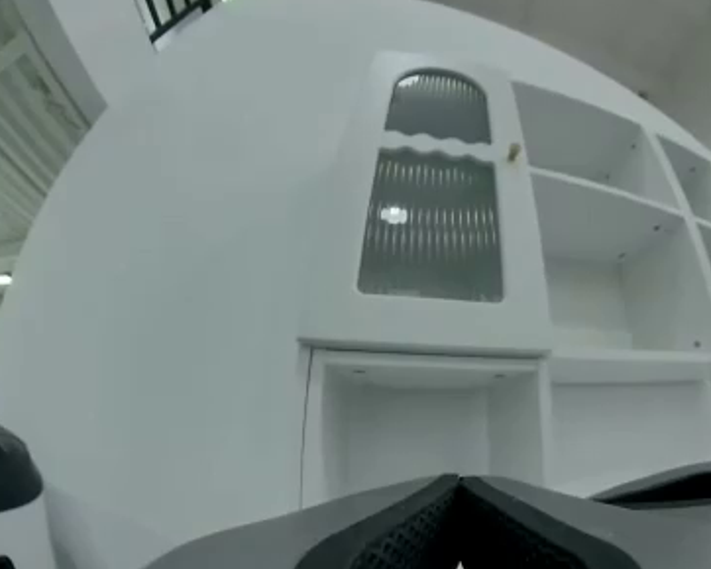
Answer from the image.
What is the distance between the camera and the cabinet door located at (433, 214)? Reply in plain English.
Roughly 39.2 centimeters.

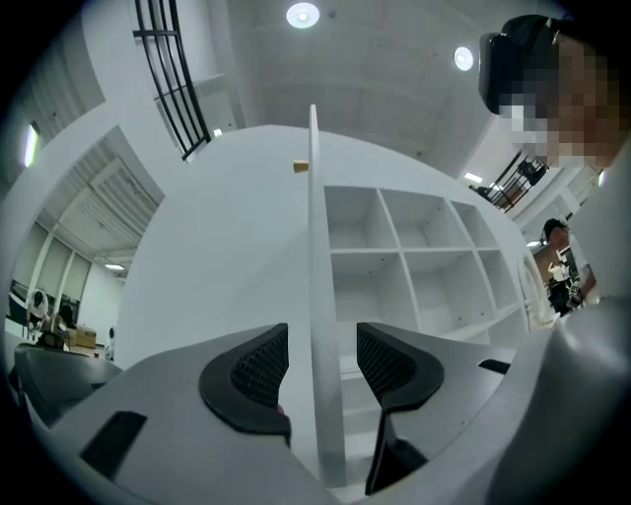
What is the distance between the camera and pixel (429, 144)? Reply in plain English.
Roughly 331.7 centimeters.

